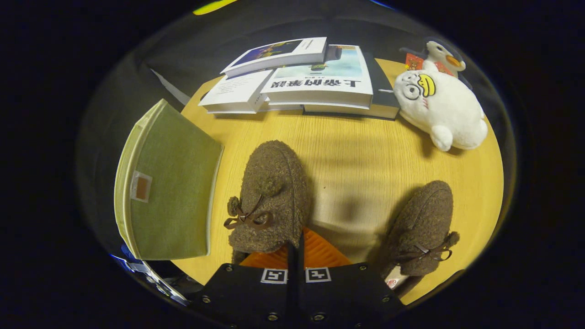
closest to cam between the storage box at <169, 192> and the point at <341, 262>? The point at <341, 262> sits closer.
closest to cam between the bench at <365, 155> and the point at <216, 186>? The bench at <365, 155> sits closer.
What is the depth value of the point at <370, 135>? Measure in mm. The depth is 220 mm.
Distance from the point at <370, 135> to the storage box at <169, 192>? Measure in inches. Just about 13.0 in.
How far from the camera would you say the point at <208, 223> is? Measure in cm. About 23.6 cm from the camera.
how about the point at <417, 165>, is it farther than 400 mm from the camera no
